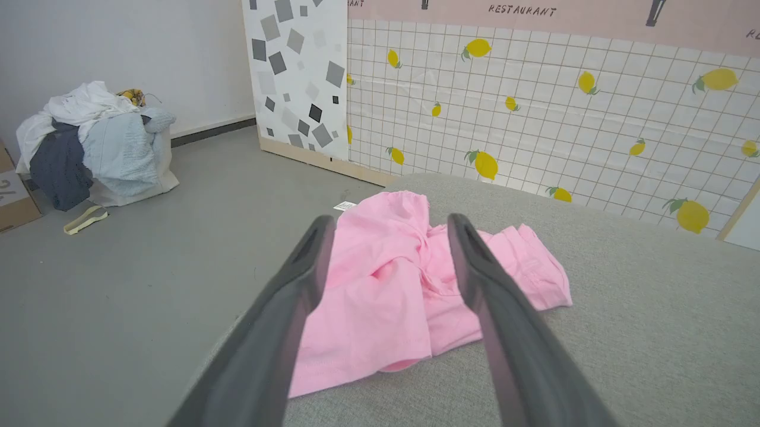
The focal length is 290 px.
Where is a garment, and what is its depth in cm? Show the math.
Pixel: (59, 172)
Endpoints: (49, 133), (70, 208)
Size in the image = sqrt((70 - 49)^2 + (208 - 133)^2) = 78 px
Real size ≈ 23.9 cm
Distance = focal length * real size / size in the image = 290 * 23.9 / 78 = 88.9 cm
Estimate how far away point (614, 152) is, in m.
0.763
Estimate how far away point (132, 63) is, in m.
1.222
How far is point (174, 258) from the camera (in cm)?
83.2
